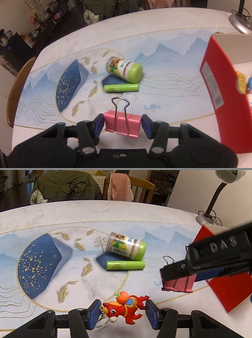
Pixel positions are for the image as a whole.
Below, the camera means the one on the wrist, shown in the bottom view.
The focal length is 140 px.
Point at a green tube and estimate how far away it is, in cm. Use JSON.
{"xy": [125, 265], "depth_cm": 27.6}
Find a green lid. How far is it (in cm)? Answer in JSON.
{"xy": [141, 251], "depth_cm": 28.2}
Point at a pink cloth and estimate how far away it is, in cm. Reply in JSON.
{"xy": [120, 187], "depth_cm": 96.8}
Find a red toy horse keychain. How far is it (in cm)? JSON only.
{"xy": [124, 309], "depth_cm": 13.6}
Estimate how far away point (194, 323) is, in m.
0.076
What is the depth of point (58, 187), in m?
0.894
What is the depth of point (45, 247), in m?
0.284
